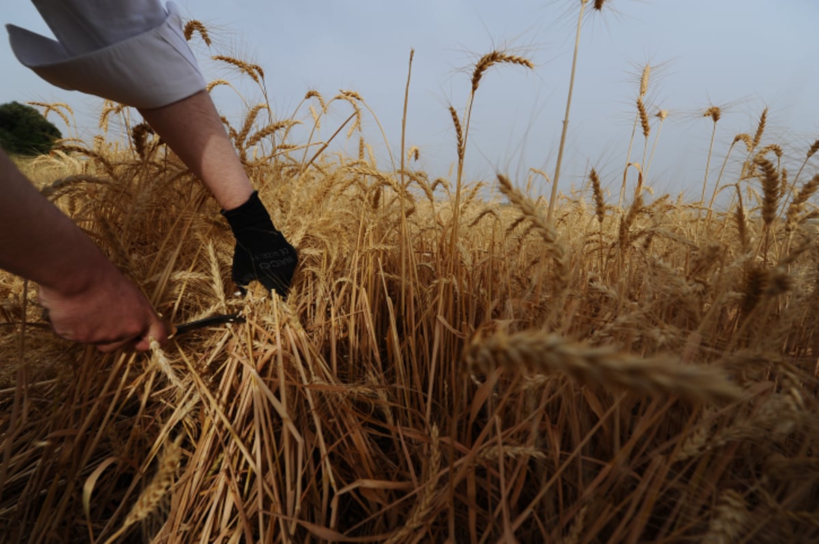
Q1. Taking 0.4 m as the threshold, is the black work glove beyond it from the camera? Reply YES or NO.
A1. YES

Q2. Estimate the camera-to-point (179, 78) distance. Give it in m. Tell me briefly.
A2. Somewhere near 0.624 m.

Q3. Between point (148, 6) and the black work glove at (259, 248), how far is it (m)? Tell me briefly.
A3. I get 0.369 m.

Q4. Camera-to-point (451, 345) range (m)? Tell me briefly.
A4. Approximately 0.569 m.

